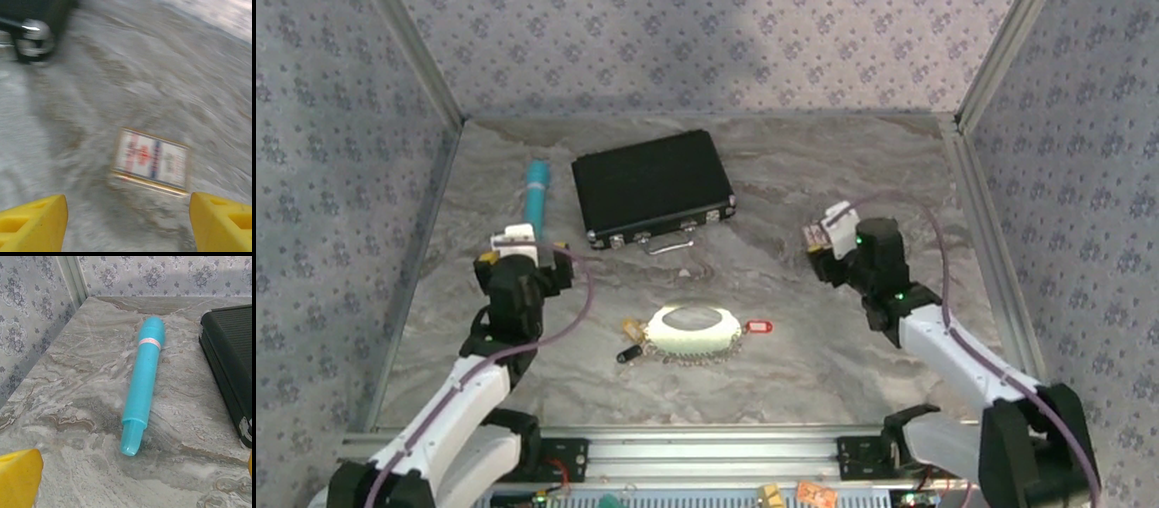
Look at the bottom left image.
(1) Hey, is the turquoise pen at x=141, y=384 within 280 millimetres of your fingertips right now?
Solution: Yes.
